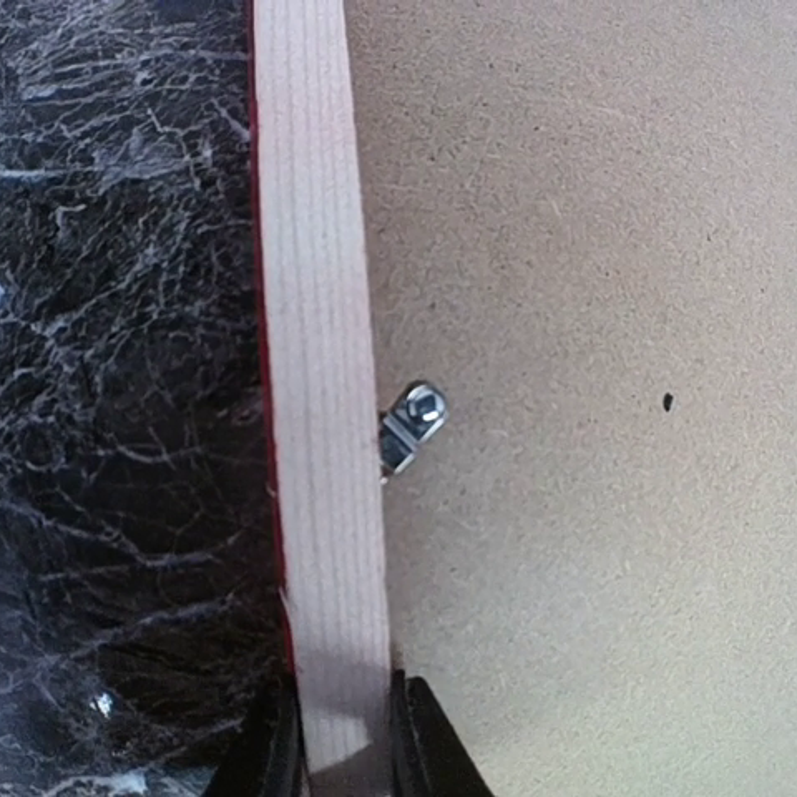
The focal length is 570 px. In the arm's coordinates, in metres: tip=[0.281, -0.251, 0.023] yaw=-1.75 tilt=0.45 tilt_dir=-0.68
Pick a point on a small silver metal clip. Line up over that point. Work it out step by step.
Small silver metal clip: pixel (415, 419)
Spot straight below the gripper: (346, 702)
Gap right in the picture ≈ 0.013 m
Gap up in the picture ≈ 0.050 m
Picture right, in the arm's axes = (cos(yaw), sin(yaw)) = (cos(-1.75), sin(-1.75)) = (-0.178, -0.984)
Picture up, in the arm's axes = (-sin(yaw), cos(yaw)) = (0.984, -0.178)
Move = gap right × picture right + gap up × picture up = 0.013 × (-0.178, -0.984) + 0.050 × (0.984, -0.178) = (0.047, -0.022) m
Goal = tip + move = (0.281, -0.251) + (0.047, -0.022) = (0.328, -0.273) m
Distance to move = √(0.047² + (-0.022)²) = 0.052 m
Lined up before moving (within 0.02 m)? 0.052 ≥ 0.02, so no
